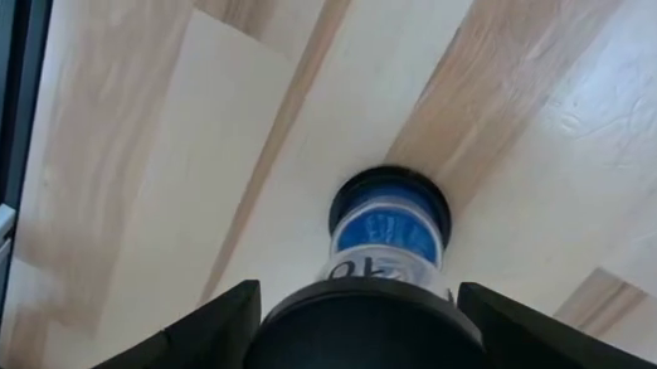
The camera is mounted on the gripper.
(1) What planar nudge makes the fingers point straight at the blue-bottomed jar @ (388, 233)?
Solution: 0.4 inches to the right / 0.4 inches up.
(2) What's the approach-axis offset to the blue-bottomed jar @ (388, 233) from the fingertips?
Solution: 0.8 inches.
